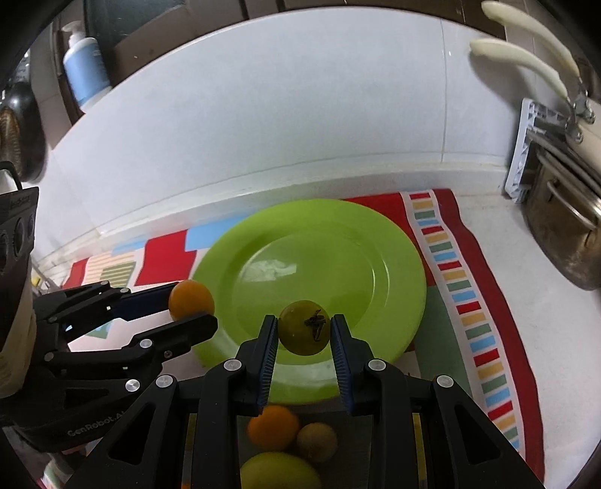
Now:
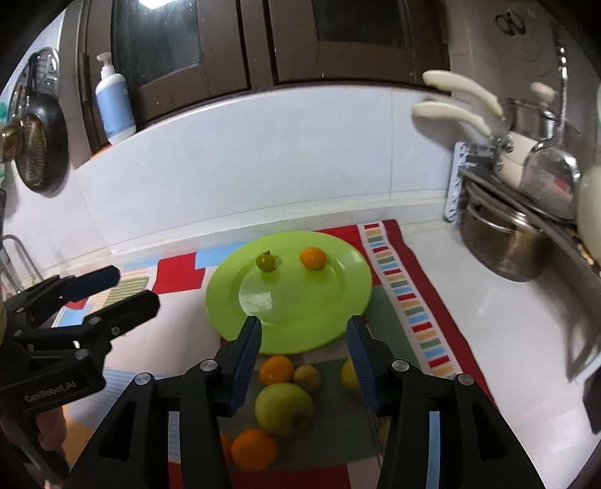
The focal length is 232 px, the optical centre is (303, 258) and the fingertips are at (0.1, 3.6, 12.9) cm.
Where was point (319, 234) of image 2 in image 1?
[349, 204]
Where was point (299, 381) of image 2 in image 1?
[304, 447]
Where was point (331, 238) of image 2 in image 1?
[365, 211]
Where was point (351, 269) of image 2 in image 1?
[393, 258]
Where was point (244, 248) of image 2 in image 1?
[245, 223]
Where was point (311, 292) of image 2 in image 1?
[337, 287]
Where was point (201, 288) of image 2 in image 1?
[190, 277]
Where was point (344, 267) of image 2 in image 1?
[383, 254]
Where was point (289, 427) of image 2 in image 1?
out of view
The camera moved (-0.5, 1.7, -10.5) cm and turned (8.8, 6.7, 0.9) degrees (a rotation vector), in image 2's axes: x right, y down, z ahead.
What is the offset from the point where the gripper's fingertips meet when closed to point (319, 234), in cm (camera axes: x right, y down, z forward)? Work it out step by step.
In image 1: (349, 204)
Lens distortion: small
With the camera's turn undone = (349, 204) rotated by (-8.8, -6.7, -0.9) degrees = (320, 241)
Shift in y = 241 - 234 = 7 px, too small to triangulate
Depth by eye ≈ 37.3 cm
Right of the camera = (x - centre x) · depth / focal length = (319 - 303) · 37.3 / 232 = 2.6 cm
Down from the camera = (y - centre y) · depth / focal length = (234 - 258) · 37.3 / 232 = -3.9 cm
Offset = (right, down, depth) - fingertips = (2.6, -3.9, 37.3) - (0.1, 3.6, 12.9) = (2.5, -7.5, 24.4) cm
Between the fingers? no
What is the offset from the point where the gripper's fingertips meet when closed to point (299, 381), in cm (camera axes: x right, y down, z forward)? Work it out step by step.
In image 1: (304, 447)
Lens distortion: too large to triangulate
Depth by eye ≈ 19.1 cm
Right of the camera ≈ -0.4 cm
Down from the camera ≈ 11.2 cm
Offset = (right, down, depth) - fingertips = (-0.4, 11.2, 19.1) - (0.1, 3.6, 12.9) = (-0.5, 7.6, 6.2) cm
Between the fingers? no
